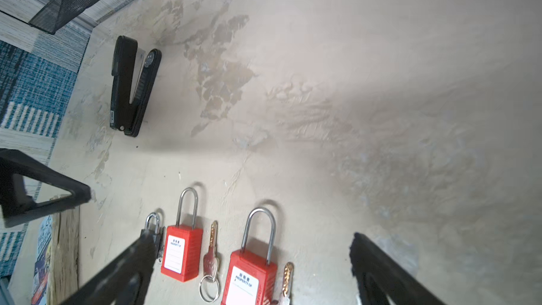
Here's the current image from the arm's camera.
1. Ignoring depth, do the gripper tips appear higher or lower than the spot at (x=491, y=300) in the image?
Higher
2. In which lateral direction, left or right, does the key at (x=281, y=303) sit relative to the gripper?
right
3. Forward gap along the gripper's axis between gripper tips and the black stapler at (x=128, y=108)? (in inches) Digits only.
10.3
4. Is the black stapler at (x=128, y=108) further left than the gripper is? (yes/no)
Yes
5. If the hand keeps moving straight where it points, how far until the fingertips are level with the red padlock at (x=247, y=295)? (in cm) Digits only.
3.1
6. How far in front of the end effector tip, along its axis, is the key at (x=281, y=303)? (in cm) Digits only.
3.0
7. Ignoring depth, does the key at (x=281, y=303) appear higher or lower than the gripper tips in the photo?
Lower
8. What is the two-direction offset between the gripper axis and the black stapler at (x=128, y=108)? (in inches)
left by 8.2 / down by 1.2
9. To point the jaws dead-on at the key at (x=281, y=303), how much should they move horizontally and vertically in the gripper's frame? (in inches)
right by 1.0 / down by 4.3
